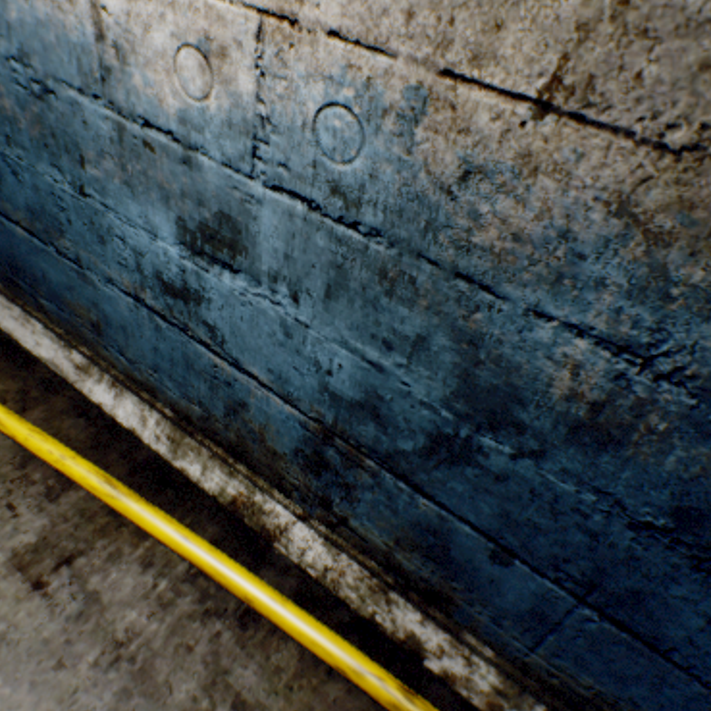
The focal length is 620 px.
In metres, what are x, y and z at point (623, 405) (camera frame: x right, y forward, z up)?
(0.45, 1.11, -0.08)

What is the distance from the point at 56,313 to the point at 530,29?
204cm

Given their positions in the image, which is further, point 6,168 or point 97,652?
point 6,168

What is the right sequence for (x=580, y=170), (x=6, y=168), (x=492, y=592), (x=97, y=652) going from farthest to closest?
(x=6, y=168) → (x=97, y=652) → (x=492, y=592) → (x=580, y=170)

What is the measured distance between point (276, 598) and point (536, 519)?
2.91ft

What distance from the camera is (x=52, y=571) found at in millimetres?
1887

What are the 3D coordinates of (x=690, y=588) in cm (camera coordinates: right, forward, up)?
(62, 126, -44)

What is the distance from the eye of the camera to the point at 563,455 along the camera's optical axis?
125 cm

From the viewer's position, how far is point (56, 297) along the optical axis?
7.30 ft

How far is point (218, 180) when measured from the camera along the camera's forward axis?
1.37 metres

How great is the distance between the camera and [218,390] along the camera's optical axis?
1.89 m

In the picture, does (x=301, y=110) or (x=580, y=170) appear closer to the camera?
(x=580, y=170)

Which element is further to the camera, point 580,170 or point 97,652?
point 97,652

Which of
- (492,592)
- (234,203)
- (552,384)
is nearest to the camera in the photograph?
(552,384)

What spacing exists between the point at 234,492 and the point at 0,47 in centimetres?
152

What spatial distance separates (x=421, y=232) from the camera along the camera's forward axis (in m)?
1.14

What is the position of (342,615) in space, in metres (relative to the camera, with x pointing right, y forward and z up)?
(-0.05, 1.96, -0.80)

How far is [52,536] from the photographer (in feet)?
6.43

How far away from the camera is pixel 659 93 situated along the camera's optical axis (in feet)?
2.69

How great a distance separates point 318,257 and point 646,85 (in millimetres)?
692

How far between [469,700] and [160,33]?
1.89 meters

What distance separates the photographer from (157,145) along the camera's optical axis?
1.42m

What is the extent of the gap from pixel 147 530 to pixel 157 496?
146 millimetres
